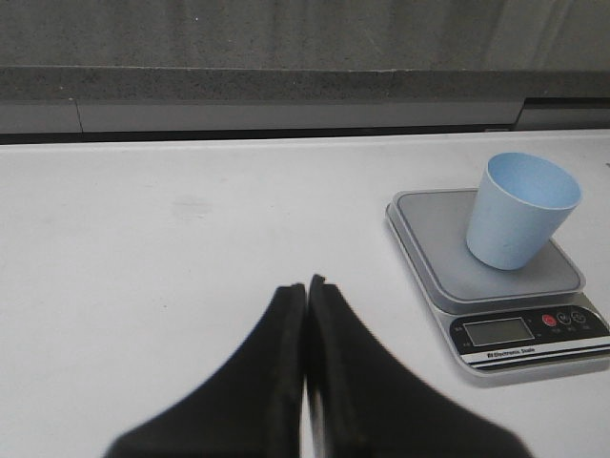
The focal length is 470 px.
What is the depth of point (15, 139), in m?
0.533
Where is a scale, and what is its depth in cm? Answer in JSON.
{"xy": [528, 319], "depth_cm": 39.7}
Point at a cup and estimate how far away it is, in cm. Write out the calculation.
Pixel: (528, 217)
Opposite edges: (473, 255), (550, 161)
Size in the image = √((550 − 473)² + (255 − 161)²) = 122 px
True size ≈ 10.1 cm
Distance from the camera = focal length × true size ÷ size in the image = 470 × 10.1 ÷ 122 = 38.9 cm
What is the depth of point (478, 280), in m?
0.403
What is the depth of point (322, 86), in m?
0.545
